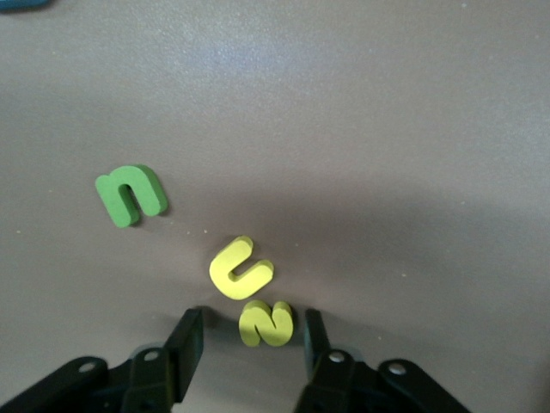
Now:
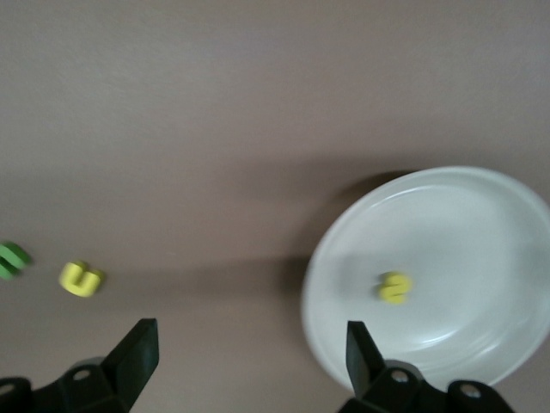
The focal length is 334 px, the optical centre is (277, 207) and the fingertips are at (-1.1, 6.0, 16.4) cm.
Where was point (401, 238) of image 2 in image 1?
out of view
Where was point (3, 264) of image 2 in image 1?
[127, 200]
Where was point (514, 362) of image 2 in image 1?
out of view
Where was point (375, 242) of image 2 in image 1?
out of view
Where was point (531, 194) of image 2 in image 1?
out of view
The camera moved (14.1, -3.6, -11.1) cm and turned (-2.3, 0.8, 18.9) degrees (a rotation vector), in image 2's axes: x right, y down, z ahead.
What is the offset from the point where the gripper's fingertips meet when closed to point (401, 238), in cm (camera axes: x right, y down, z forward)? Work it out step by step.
Same point in image 1: out of view, so can't triangulate
Depth by eye ~ 25.8 cm
Right of the camera = (x - centre x) * depth / focal length = (401 - 277) * 25.8 / 334 = 9.6 cm
Down from the camera = (y - centre y) * depth / focal length = (238 - 207) * 25.8 / 334 = 2.4 cm
Offset = (right, down, depth) - fingertips = (9.6, 2.4, 25.8) - (-1.1, 6.0, 16.4) = (10.7, -3.6, 9.4) cm
Between the fingers? no
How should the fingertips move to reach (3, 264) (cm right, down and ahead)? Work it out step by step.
Same point in image 1: (127, 200)
Lens distortion: small
Without the rotation = (127, 200) rotated by (2.3, -0.8, -18.9) degrees = (125, 237)
Disparity in x = 125 - 3 = 122 px
Pixels from centre = 125 - 277 = -152 px
Depth = (focal length * move right - pixels from centre * move ahead) / disparity = (334 * 14.1 - (-152) * (-11.1)) / 122 = (4709.4 - 1687.2) / 122 = 3022.2 / 122 = 24.8 cm
Right of the camera ~ -20.6 cm
Down from the camera ~ 4.3 cm
Offset = (right, down, depth) - fingertips = (-20.6, 4.3, 24.8) - (-1.1, 6.0, 16.4) = (-19.5, -1.7, 8.4) cm
Between the fingers? no
